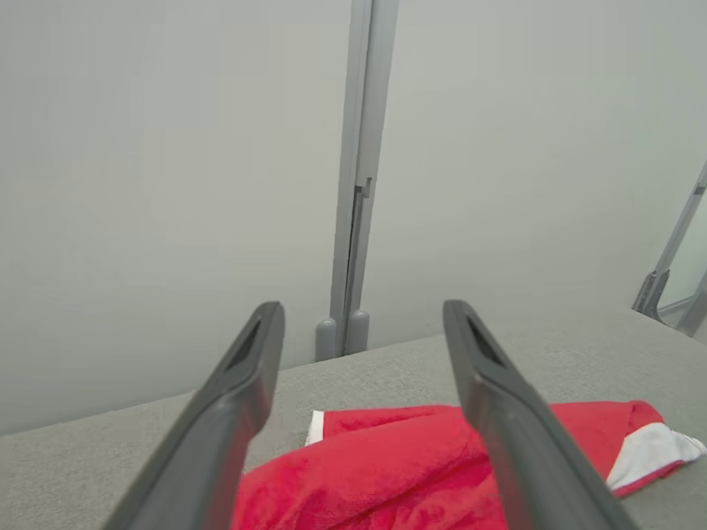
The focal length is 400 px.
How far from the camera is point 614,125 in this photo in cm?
78.9

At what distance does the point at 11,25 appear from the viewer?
389 mm

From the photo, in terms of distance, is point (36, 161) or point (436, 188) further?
point (436, 188)

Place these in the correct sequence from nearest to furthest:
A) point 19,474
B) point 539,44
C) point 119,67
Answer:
point 19,474
point 119,67
point 539,44

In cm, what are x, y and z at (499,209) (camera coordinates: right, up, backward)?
(29.3, 10.9, -78.8)

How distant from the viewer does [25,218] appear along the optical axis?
47.1 cm

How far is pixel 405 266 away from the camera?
0.769 m

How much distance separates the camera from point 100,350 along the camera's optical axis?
57.9 centimetres

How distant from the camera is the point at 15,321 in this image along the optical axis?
1.685 feet

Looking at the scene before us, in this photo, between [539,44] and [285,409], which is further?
[539,44]

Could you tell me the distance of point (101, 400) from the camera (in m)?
0.612

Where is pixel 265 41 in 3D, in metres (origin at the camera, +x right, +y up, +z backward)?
(-0.109, 0.278, -0.495)

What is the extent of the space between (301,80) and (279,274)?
0.293 meters

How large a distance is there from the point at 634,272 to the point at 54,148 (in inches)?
50.06

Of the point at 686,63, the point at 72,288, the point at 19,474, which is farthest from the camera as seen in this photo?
the point at 686,63

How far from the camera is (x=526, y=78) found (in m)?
0.671

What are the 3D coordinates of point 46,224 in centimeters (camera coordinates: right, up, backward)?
(-36.2, 4.8, -48.2)

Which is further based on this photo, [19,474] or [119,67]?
[119,67]

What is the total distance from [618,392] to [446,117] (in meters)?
0.470

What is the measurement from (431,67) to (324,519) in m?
0.601

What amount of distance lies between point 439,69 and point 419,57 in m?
0.040

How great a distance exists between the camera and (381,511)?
26.0cm

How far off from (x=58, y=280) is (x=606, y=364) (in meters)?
0.700
